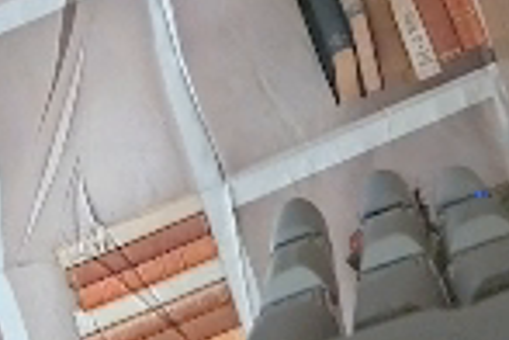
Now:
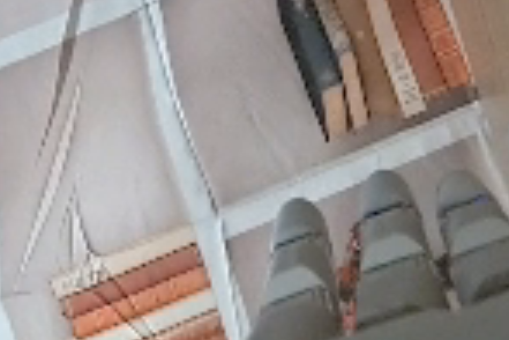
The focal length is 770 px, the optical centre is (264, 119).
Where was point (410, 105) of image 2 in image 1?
[424, 67]
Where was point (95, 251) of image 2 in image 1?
[100, 220]
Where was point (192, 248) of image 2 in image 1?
[199, 216]
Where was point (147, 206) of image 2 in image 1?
[153, 174]
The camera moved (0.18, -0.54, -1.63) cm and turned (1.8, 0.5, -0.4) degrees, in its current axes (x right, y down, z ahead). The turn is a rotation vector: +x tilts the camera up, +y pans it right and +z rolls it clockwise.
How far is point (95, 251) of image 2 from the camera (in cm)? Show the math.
Match in image 1: (100, 220)
Lens distortion: small, but non-square pixels can throw off triangulation
Depth ≈ 52.5 cm
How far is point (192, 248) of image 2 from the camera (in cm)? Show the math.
Match in image 1: (199, 216)
Lens distortion: small, but non-square pixels can throw off triangulation
Depth ≈ 51.9 cm
